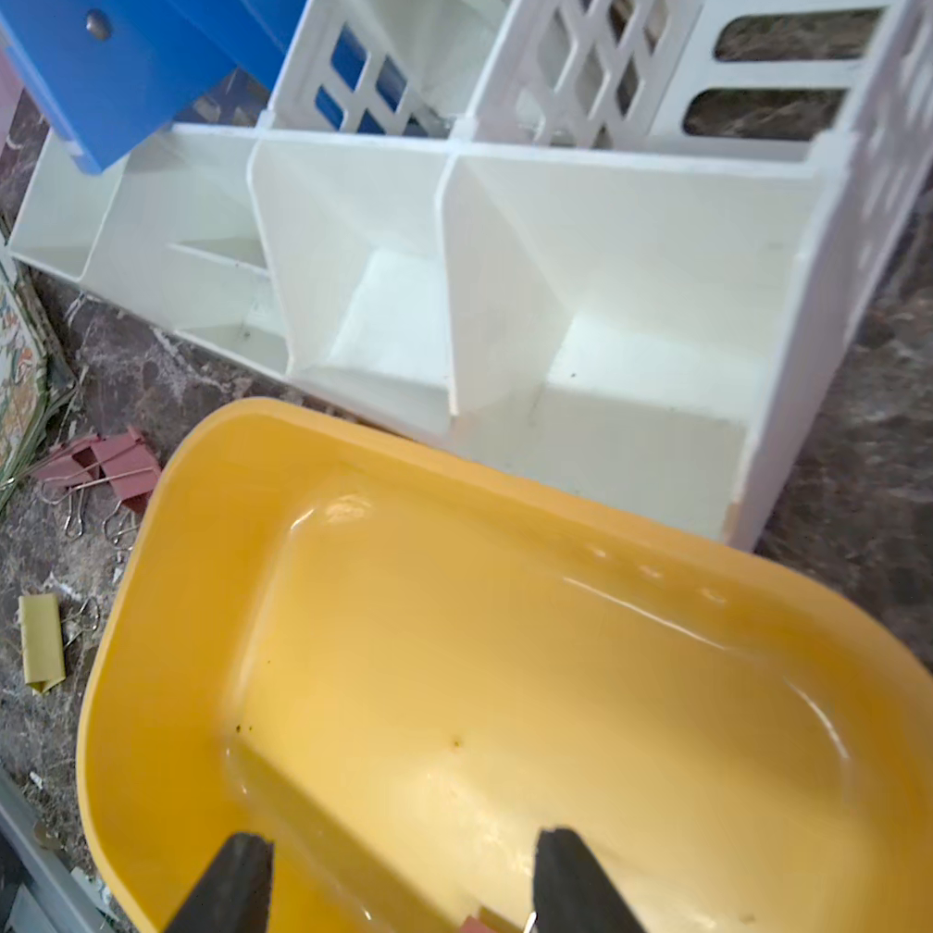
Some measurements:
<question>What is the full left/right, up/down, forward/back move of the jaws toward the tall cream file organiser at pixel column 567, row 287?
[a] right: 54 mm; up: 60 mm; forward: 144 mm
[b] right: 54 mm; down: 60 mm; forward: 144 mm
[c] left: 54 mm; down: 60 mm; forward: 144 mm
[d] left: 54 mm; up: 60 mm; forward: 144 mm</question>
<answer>[a] right: 54 mm; up: 60 mm; forward: 144 mm</answer>
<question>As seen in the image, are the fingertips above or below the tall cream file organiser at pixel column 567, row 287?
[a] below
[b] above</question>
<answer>[a] below</answer>
